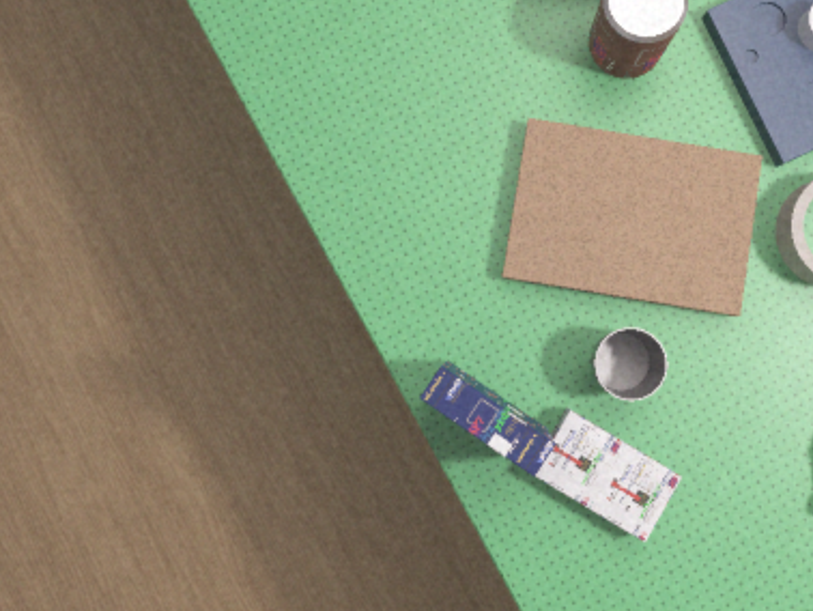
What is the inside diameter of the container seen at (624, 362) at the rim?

Roughly 5.5 cm.

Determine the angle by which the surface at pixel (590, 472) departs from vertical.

Roughly 90°.

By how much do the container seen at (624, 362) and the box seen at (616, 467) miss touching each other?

Roughly 2.9 cm.

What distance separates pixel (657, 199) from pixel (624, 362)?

Roughly 14.1 cm.

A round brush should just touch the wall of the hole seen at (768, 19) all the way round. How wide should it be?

Roughly 3.1 cm.

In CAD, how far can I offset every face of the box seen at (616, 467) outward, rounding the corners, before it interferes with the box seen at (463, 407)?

Roughly 0.7 cm.

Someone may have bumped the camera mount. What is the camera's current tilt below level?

Roughly 85°.

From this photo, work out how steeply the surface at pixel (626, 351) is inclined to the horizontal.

Roughly 1°.

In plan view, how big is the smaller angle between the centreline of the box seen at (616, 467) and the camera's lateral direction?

Roughly 31°.

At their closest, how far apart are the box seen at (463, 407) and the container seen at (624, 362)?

Roughly 5.6 cm.

